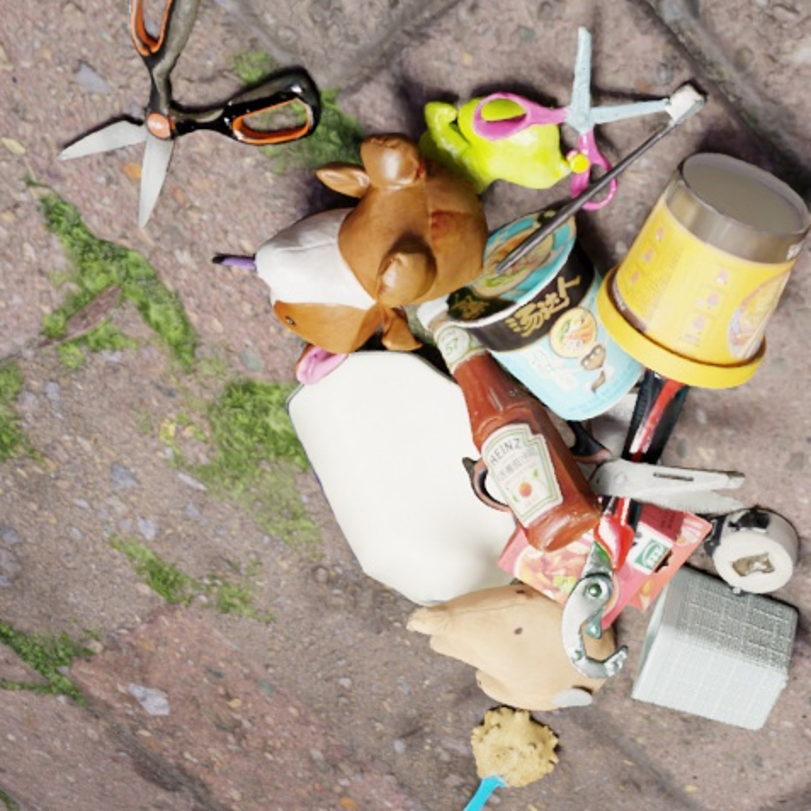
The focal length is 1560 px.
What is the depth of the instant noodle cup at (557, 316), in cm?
109.1
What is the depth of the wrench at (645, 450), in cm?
114.9
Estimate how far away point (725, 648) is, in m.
1.222
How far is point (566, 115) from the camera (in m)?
0.998
